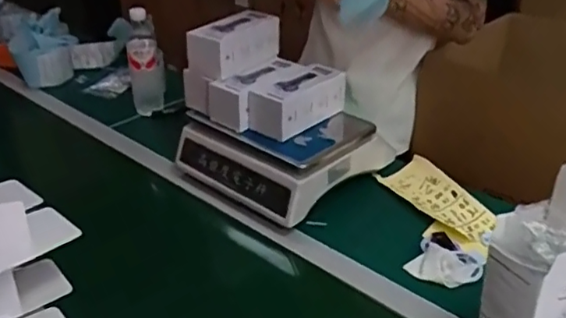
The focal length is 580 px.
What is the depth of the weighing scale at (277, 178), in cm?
101.5
